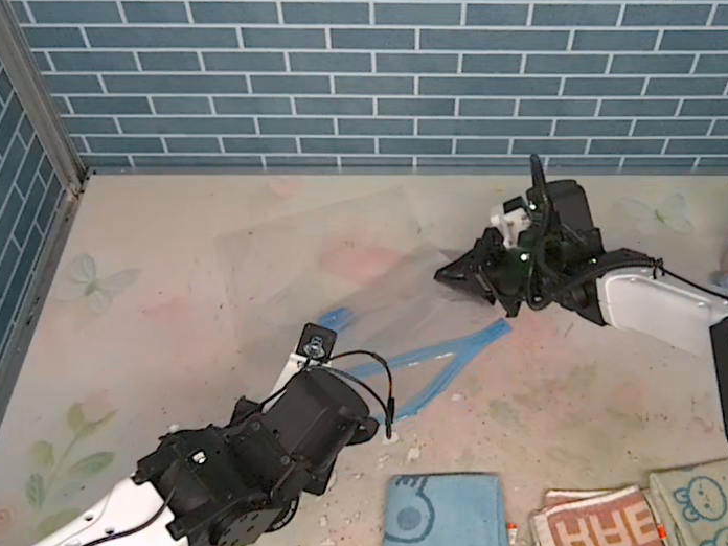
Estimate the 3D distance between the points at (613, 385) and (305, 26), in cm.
63.7
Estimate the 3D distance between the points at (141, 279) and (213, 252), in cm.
10.7
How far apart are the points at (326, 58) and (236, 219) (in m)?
0.28
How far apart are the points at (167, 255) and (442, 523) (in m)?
0.56
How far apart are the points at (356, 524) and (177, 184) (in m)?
0.64
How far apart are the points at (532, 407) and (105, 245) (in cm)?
66.3
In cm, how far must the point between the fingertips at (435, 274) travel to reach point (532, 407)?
20.9
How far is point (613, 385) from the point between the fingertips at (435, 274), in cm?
27.4
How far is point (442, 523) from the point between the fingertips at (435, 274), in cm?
29.8
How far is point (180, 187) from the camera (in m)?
1.24
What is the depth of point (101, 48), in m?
1.09
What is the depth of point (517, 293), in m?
0.89
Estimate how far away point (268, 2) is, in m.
1.03
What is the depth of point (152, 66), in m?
1.12
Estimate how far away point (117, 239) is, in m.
1.15
